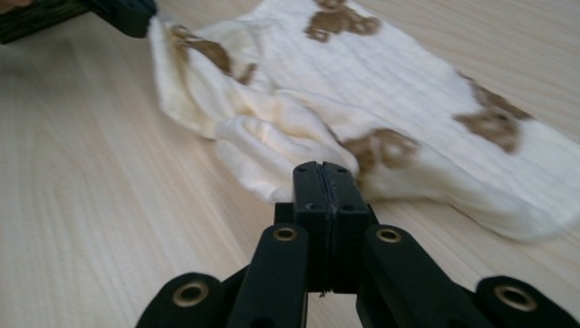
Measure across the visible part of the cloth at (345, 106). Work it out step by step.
Actual size ≈ 25.5 cm
Edges: (156, 78), (570, 141)
Apparent size = √((570 − 156)² + (141 − 78)²) = 419 px
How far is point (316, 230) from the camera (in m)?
0.075
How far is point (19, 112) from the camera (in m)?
0.228
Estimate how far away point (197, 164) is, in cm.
18.7
